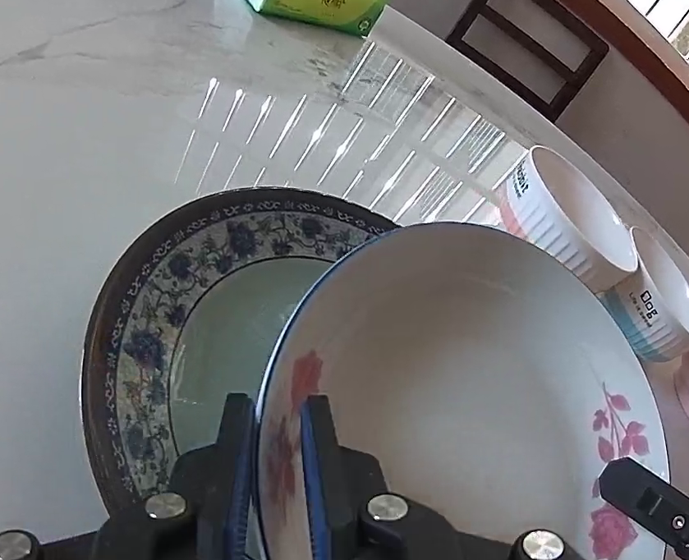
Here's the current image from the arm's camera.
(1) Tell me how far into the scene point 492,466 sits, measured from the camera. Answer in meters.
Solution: about 0.166 m
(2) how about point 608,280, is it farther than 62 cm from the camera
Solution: no
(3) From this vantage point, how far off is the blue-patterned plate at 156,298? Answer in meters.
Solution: about 0.163 m
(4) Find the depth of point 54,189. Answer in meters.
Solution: about 0.191 m
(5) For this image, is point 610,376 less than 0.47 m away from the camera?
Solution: yes
